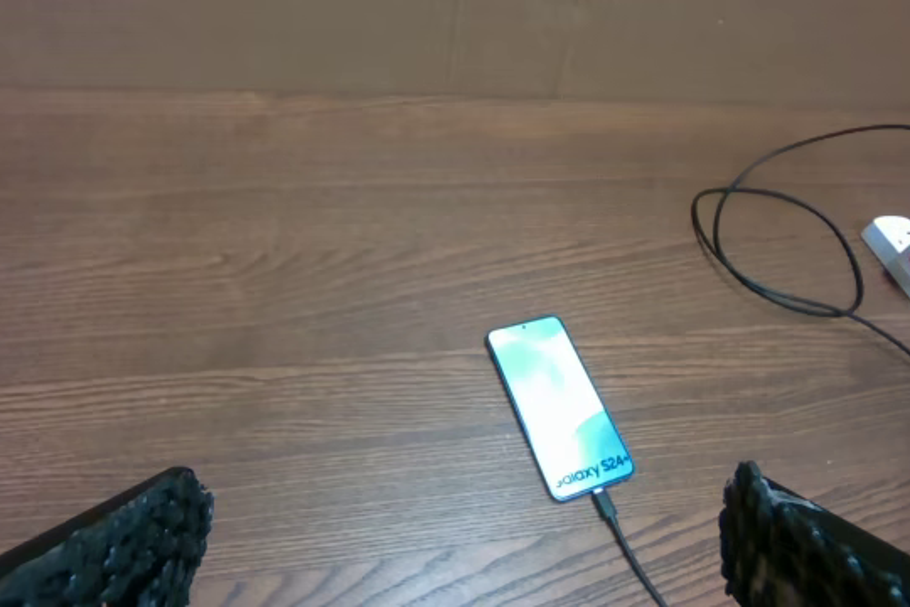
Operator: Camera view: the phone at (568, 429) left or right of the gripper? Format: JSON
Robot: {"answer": "right"}
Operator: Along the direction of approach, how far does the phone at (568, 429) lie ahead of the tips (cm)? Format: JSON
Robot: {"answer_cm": 29.4}
